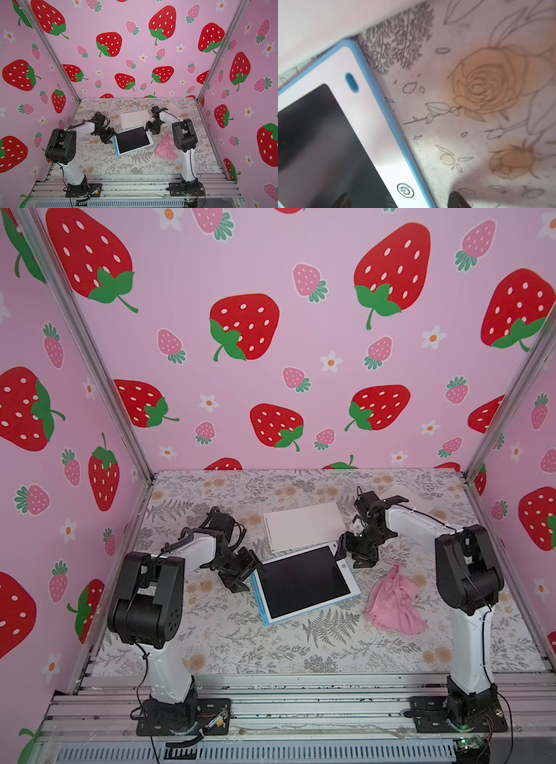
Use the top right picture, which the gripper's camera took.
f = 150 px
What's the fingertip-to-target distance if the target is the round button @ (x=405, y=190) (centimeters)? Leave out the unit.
1.0
